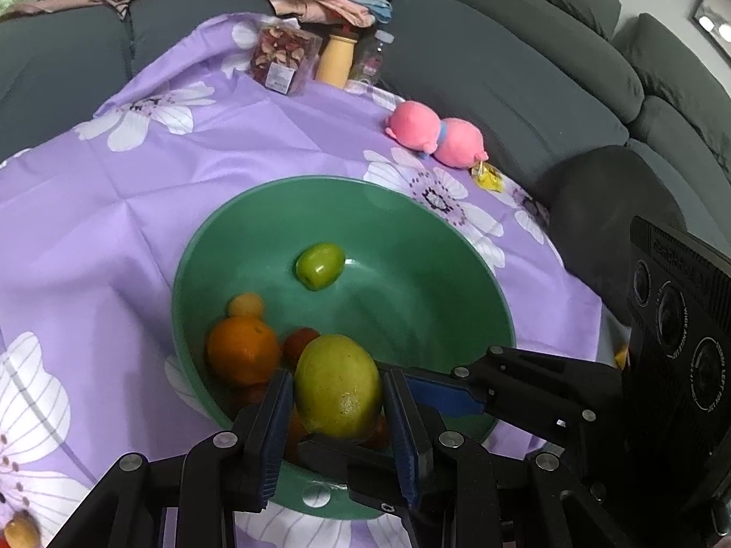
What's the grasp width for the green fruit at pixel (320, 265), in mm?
41

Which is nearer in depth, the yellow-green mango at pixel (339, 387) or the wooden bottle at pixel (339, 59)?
yellow-green mango

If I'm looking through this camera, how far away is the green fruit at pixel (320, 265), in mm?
243

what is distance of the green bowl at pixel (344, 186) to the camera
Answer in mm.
231

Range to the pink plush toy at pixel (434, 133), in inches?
18.3

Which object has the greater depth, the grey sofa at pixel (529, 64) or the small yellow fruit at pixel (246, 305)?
grey sofa

